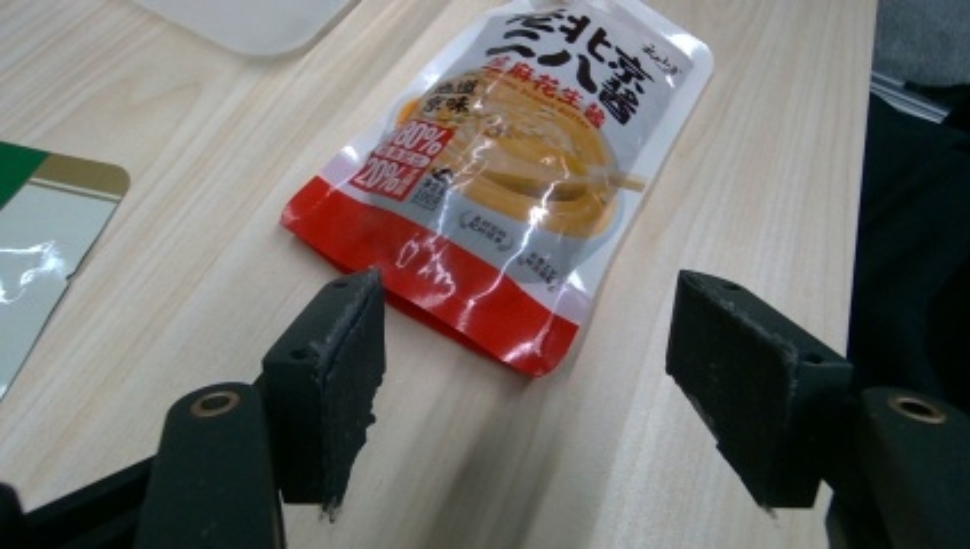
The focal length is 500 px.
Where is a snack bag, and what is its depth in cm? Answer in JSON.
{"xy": [479, 197], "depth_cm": 14.4}
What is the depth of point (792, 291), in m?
0.164
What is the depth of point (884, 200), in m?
0.271
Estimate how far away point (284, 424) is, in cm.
6.9
